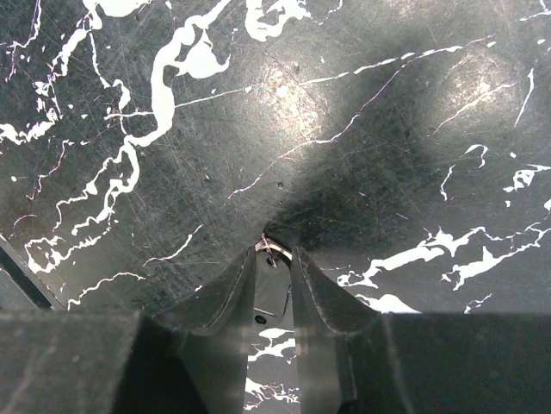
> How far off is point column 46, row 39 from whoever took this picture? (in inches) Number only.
6.0
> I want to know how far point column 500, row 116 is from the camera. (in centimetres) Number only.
11.0
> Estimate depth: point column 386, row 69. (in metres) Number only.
0.115
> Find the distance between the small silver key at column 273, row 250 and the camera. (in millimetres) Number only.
160
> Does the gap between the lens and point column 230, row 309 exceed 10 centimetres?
No
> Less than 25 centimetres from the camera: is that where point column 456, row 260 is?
Yes
